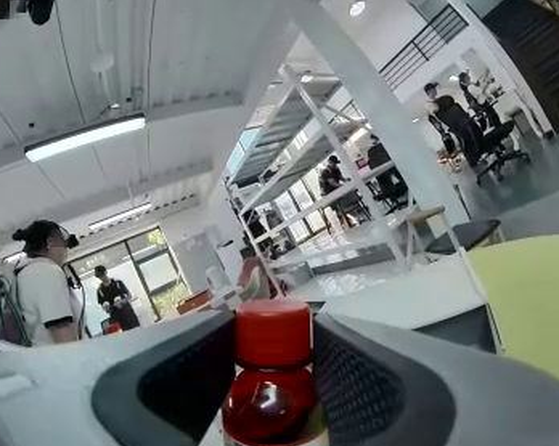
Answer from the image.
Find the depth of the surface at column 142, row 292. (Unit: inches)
192.8 in.
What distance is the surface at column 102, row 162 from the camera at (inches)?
109.4 in.
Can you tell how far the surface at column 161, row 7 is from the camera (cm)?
132.8 cm.
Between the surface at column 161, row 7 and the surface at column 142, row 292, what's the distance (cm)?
524.8 cm.
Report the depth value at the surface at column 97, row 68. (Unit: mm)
1296 mm.
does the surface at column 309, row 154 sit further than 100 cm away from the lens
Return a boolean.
True
